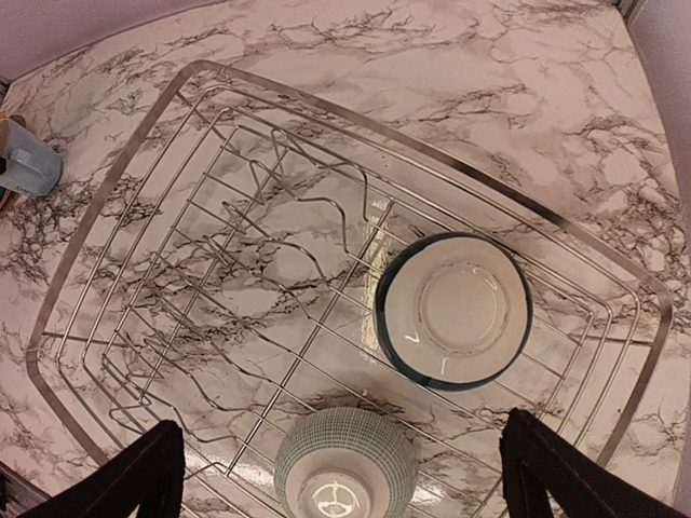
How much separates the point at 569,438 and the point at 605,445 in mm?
42

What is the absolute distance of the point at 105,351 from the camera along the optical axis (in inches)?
13.55

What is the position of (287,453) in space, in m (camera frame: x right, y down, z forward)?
(-0.034, 0.139, 0.235)

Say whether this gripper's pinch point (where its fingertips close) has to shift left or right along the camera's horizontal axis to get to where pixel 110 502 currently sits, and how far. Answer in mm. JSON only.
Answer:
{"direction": "left", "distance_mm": 49}

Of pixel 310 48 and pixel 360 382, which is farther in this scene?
pixel 310 48

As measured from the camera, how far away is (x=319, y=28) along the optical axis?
1.253 feet

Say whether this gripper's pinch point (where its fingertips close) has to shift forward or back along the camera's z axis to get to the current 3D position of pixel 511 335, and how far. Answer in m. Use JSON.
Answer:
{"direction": "forward", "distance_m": 0.112}

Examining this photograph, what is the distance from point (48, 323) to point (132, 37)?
17.21 inches

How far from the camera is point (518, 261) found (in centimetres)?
29.4

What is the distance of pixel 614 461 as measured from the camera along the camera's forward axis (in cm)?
23.8

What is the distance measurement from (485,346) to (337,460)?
0.12m

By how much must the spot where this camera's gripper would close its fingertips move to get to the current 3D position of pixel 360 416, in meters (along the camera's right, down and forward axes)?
(0.016, 0.064, 0.158)

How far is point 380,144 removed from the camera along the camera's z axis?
0.34m

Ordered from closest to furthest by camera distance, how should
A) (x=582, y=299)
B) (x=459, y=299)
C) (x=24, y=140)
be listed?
(x=459, y=299)
(x=582, y=299)
(x=24, y=140)

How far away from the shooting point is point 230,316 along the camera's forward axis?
12.89 inches

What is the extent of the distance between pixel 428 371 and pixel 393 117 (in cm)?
24.0

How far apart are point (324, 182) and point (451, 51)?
205 millimetres

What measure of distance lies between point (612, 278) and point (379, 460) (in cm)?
25.5

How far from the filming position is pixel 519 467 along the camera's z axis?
8.0cm

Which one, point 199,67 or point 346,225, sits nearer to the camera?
point 346,225

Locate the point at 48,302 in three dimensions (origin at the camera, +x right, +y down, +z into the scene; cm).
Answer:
(-36.9, 6.0, 37.4)

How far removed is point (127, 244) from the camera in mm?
365

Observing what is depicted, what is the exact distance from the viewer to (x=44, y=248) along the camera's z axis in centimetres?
39.3

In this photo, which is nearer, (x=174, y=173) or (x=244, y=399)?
(x=244, y=399)

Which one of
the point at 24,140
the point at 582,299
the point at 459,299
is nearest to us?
the point at 459,299

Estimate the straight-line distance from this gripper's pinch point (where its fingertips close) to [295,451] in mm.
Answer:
163

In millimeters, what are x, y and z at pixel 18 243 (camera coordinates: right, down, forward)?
(-468, -19, 409)
